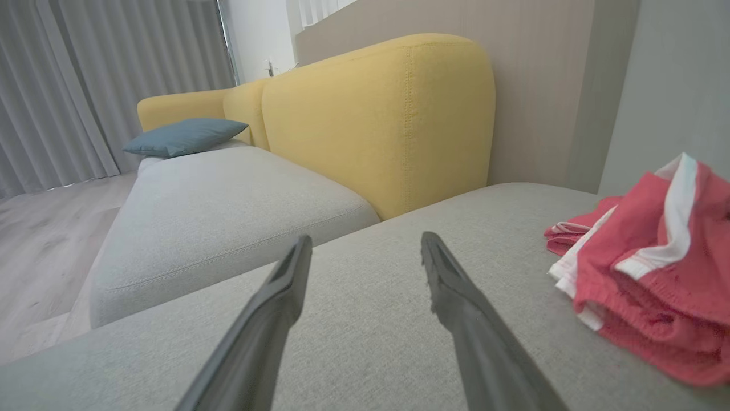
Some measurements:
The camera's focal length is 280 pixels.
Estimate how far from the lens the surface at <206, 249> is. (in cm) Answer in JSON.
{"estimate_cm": 49.0}
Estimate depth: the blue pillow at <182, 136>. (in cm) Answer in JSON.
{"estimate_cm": 137.4}
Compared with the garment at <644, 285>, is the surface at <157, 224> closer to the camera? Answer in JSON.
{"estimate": false}
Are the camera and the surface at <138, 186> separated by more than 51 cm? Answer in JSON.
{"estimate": true}
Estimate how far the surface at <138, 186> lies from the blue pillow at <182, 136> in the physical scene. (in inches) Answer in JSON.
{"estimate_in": 22.3}
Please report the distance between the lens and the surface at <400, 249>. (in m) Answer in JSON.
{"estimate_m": 0.362}
